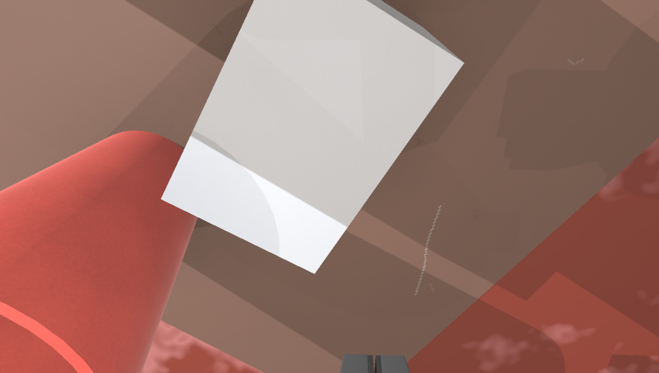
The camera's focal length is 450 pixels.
Not the pixel distance, the real one: how far is the surface at (351, 347) from the block at (308, 121) (cm)? Number only.
=> 14.5
how far is it the cup at (90, 258) to the surface at (580, 256)
I need it in cm. Number only.
=> 18.3
Camera distance of the surface at (351, 347) (cm)? Number only.
=> 21.7
